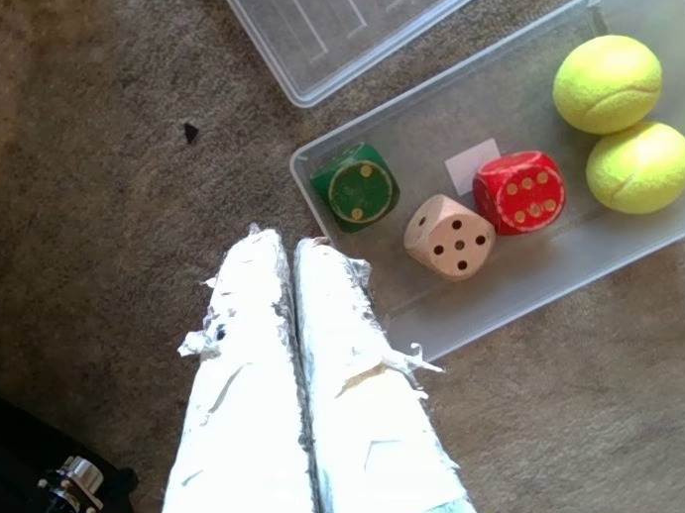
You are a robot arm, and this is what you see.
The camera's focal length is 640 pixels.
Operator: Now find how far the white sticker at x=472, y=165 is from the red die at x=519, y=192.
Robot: roughly 0.054 m
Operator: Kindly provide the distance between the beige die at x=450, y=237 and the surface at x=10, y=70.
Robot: roughly 0.349 m
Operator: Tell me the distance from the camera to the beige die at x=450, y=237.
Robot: roughly 0.476 m
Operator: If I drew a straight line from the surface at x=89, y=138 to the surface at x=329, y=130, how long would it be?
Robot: roughly 0.185 m
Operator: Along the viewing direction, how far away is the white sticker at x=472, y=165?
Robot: roughly 0.520 m
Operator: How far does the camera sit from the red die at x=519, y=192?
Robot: roughly 0.479 m
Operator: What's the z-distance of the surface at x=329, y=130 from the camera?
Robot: roughly 0.499 m
